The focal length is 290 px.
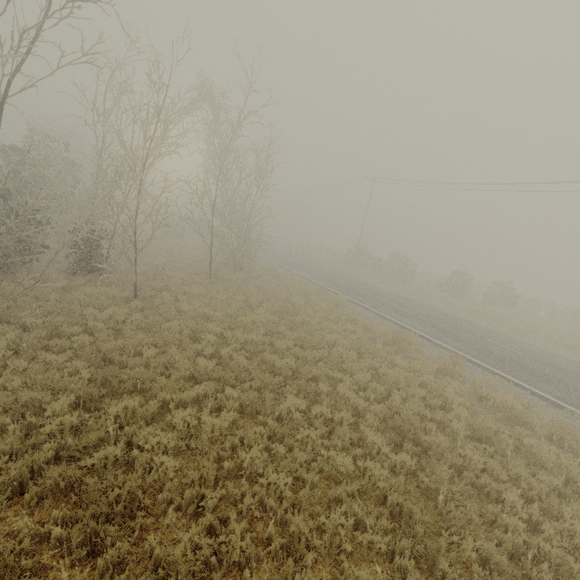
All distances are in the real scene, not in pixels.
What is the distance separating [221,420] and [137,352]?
4202 mm

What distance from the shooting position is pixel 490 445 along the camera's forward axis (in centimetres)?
724

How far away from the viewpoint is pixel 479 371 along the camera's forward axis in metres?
12.0

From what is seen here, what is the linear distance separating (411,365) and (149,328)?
32.6 feet

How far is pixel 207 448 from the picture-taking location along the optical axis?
550 cm

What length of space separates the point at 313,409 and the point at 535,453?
5434mm

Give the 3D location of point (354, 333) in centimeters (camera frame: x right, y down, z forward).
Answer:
(318, 211, 1423)

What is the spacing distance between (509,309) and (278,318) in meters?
23.8

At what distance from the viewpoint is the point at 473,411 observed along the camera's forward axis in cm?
897

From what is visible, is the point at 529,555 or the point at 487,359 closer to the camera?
the point at 529,555

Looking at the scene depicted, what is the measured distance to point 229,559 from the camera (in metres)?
4.12

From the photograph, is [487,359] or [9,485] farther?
[487,359]

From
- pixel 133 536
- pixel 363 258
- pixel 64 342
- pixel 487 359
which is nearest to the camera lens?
pixel 133 536

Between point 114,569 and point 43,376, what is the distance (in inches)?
197

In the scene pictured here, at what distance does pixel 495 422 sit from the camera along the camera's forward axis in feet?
28.3

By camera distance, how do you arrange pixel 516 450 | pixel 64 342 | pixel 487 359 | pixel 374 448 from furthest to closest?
1. pixel 487 359
2. pixel 64 342
3. pixel 516 450
4. pixel 374 448

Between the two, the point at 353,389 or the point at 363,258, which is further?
the point at 363,258

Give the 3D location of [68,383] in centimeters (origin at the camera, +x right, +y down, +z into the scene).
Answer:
(-530, 224, 694)

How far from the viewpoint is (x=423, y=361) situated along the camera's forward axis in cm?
1186

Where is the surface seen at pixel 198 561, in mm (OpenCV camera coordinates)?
(-1248, 3682, 3934)

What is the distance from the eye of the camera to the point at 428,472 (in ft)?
19.4

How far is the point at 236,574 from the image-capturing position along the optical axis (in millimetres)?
4074
